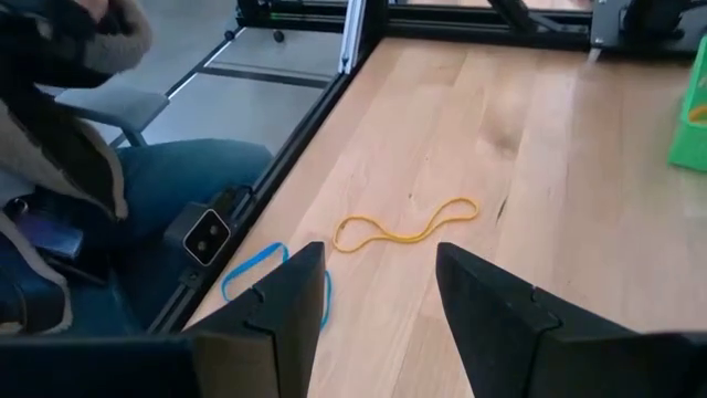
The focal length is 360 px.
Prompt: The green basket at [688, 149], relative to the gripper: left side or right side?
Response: right

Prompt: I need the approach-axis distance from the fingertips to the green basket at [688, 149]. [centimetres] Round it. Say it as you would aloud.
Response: twenty-two centimetres

